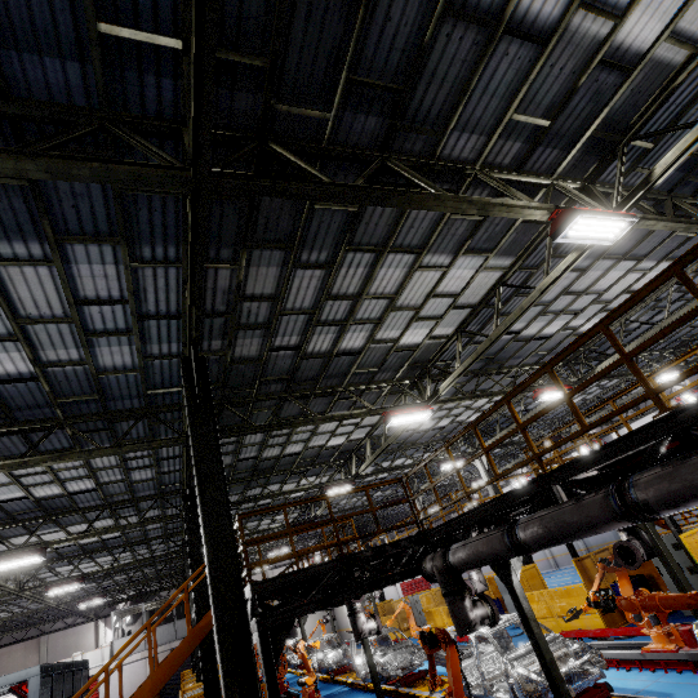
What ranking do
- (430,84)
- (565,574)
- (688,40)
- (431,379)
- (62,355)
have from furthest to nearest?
(565,574), (431,379), (62,355), (688,40), (430,84)

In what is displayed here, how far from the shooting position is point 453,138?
6.89 metres

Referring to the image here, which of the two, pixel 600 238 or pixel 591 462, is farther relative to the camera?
pixel 600 238

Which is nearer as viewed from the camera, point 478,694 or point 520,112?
point 520,112

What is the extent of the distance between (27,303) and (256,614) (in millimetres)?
6774

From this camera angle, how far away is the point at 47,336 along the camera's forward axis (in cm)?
763

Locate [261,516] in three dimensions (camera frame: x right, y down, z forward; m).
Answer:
(-5.58, 10.70, 25.55)

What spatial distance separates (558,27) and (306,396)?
1019 cm

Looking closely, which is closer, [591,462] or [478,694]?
[591,462]

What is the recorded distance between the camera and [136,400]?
1034cm

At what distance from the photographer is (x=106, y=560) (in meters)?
23.2

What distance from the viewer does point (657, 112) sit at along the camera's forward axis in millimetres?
7815

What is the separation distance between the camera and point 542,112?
7028 mm

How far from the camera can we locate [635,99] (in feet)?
24.3

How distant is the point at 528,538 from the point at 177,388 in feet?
27.6

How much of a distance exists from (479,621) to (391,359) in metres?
7.15

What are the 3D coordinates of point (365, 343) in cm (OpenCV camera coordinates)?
(45, -11, 1147)

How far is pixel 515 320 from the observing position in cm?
1041

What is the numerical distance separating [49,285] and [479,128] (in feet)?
24.5

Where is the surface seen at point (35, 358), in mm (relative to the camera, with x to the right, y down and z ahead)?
(-6211, 196, 8005)

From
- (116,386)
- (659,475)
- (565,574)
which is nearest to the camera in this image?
(659,475)

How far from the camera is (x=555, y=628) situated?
15177 mm

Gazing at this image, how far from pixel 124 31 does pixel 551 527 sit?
7.77 meters
